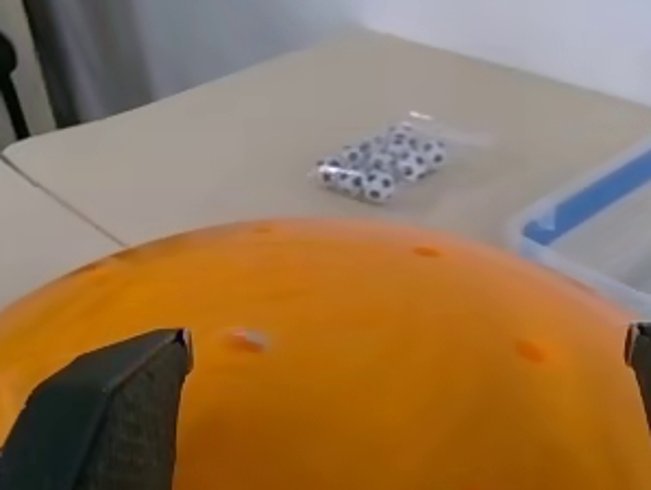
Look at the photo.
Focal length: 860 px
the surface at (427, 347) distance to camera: 0.123 m.
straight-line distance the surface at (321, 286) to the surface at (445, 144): 0.482 m.
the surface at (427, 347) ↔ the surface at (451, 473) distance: 0.023 m.
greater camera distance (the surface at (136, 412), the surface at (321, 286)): The surface at (321, 286).
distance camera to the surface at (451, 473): 0.104 m.
